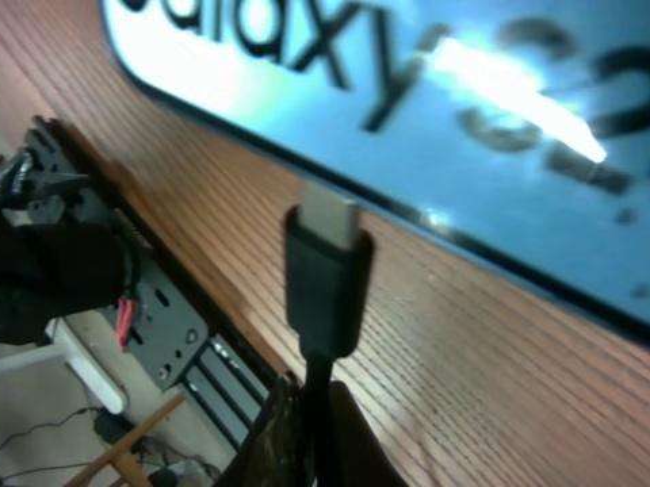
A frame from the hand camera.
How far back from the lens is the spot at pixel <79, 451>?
Estimated at 1703 millimeters.
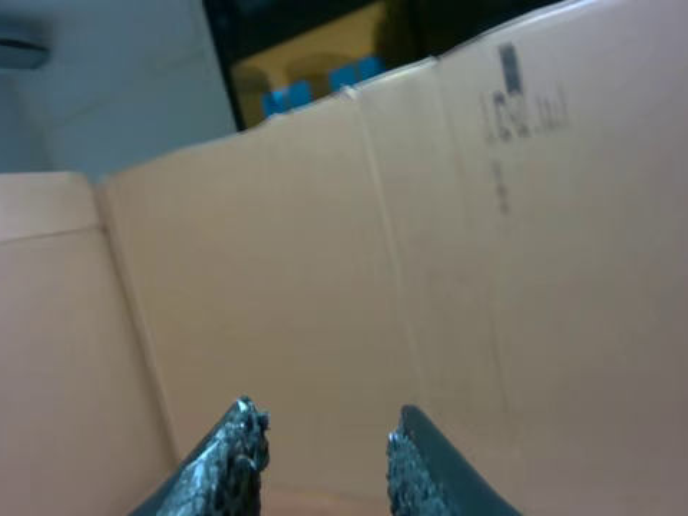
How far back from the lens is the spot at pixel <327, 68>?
Estimated at 2794 millimeters.
